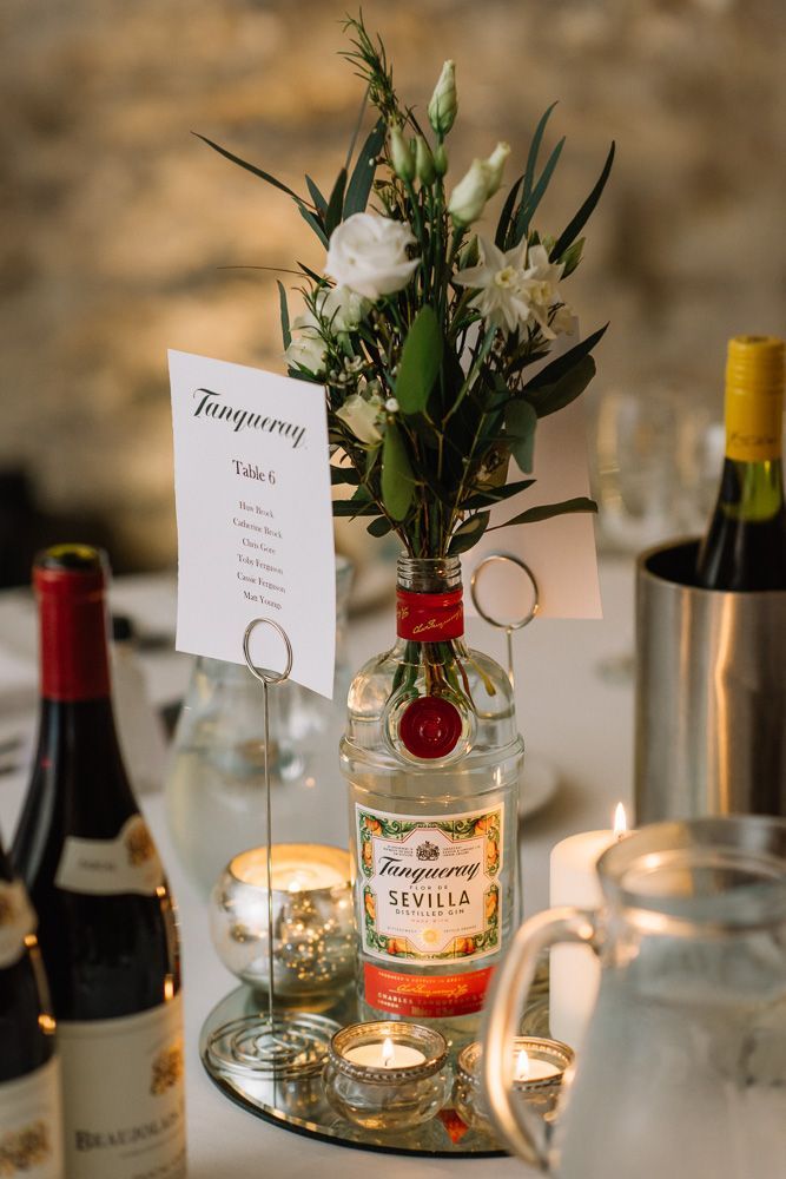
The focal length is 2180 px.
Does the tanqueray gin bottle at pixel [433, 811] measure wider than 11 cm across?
no
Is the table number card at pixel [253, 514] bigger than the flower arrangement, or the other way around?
flower arrangement
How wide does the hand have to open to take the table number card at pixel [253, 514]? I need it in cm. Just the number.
7.8
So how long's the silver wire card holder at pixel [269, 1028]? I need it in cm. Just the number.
24.7
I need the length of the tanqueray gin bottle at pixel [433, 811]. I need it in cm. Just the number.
24.5
